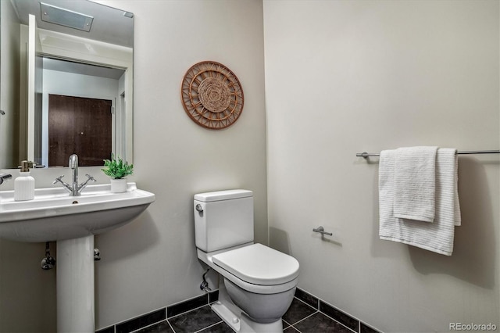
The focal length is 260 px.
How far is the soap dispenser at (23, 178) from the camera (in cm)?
120.7
